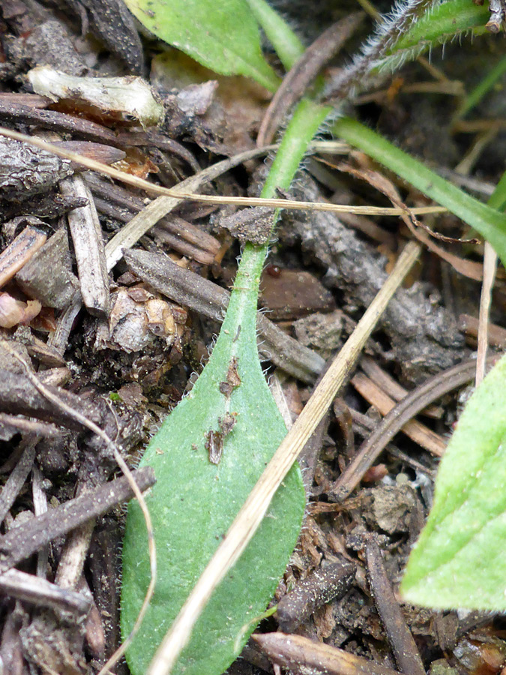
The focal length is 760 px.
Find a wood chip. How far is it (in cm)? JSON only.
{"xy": [88, 249], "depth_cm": 7.0}
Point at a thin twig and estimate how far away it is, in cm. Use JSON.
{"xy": [216, 307], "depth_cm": 7.4}
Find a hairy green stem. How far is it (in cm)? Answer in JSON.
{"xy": [273, 181], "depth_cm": 7.8}
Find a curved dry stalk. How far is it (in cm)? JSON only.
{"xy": [485, 309], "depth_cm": 7.9}
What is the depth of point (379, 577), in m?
0.069
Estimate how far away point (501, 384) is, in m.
0.061
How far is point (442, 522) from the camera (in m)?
0.056
